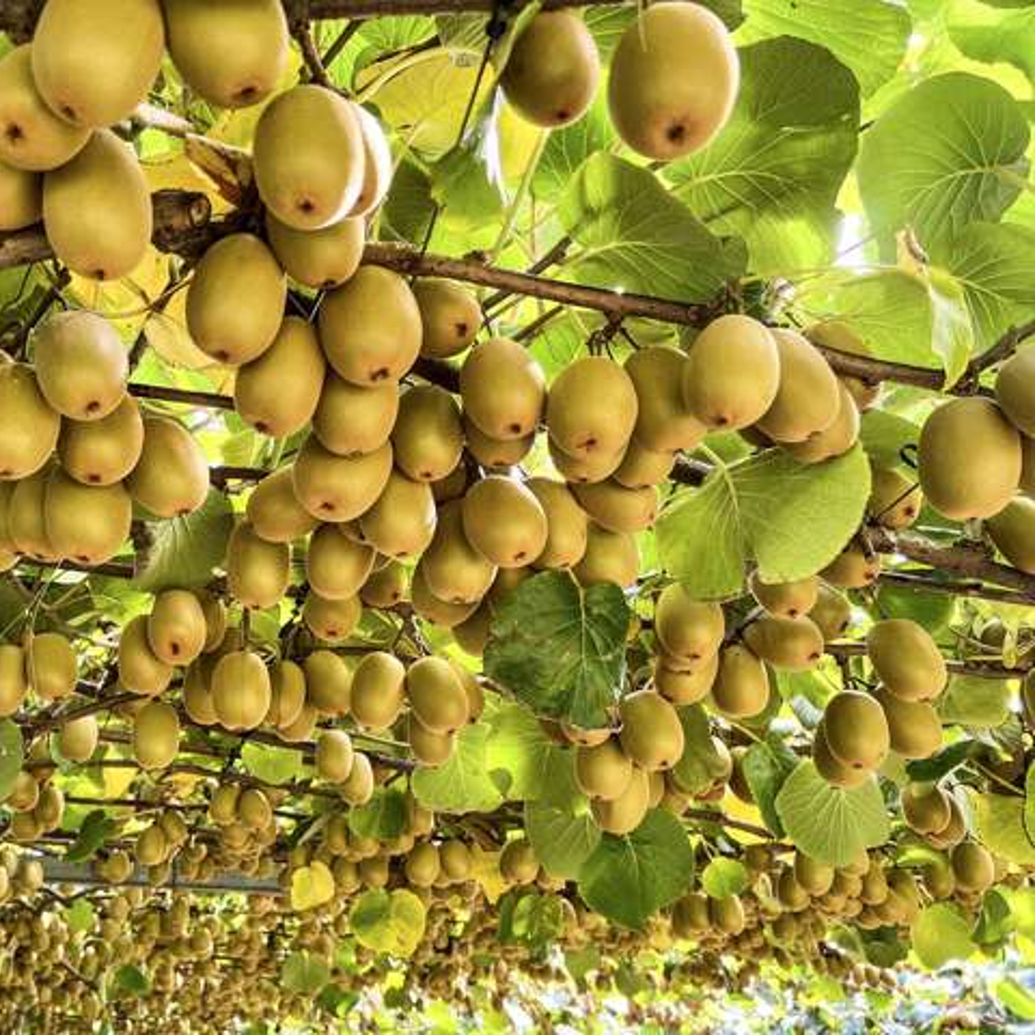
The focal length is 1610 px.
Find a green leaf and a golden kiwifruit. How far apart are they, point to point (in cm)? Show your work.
Green leaf: pixel (777, 156), depth ≈ 83.8 cm
Golden kiwifruit: pixel (100, 210), depth ≈ 67.0 cm
Gap across the image ≈ 33.2 cm
Depth gap = 83.8 − 67.0 = 16.8 cm
Total distance = √(gap across the image² + depth gap²) = √(33.2² + 16.8²) = 37.2 cm
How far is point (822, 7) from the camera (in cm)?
82.7
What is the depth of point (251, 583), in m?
0.94
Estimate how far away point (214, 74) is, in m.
0.63
